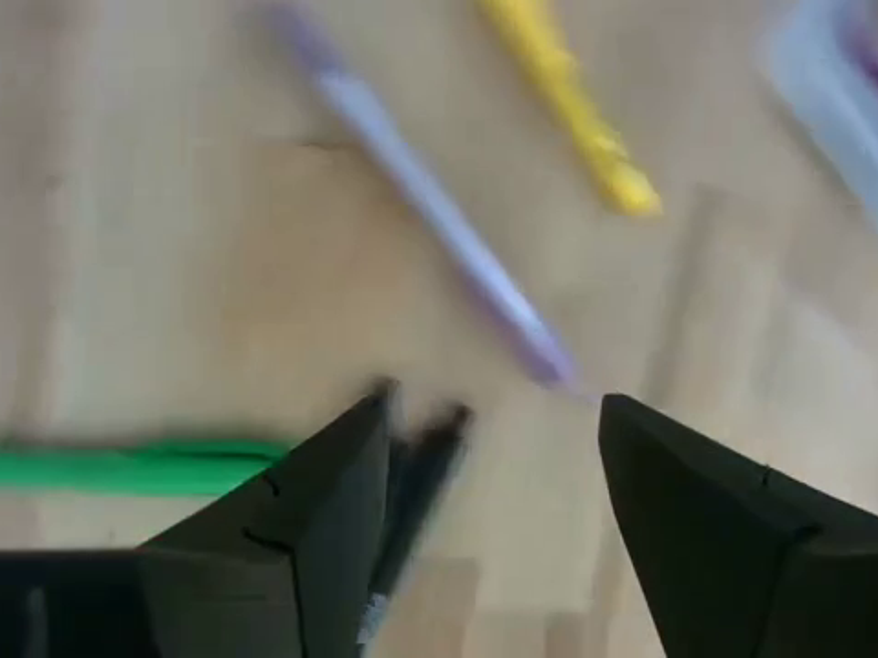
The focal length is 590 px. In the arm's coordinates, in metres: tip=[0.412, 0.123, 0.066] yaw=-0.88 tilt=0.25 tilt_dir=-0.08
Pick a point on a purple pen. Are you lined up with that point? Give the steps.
Purple pen: at (421, 183)
Where the gripper would land: (444, 342)
Gap right in the picture: about -0.007 m
Gap up in the picture: about 0.049 m
Picture right, in the arm's axes = (cos(yaw), sin(yaw)) = (cos(-0.88), sin(-0.88)) = (0.637, -0.771)
Picture up, in the arm's axes = (-sin(yaw), cos(yaw)) = (0.771, 0.637)
Move = gap right * picture right + gap up * picture up = -0.007 * (0.637, -0.771) + 0.049 * (0.771, 0.637) = (0.033, 0.037) m
Goal = tip + move = (0.412, 0.123) + (0.033, 0.037) = (0.445, 0.160) m
Distance to move = sqrt(0.033^2 + 0.037^2) = 0.050 m
Lined up (within 0.02 m)? 0.050 >= 0.02, so no
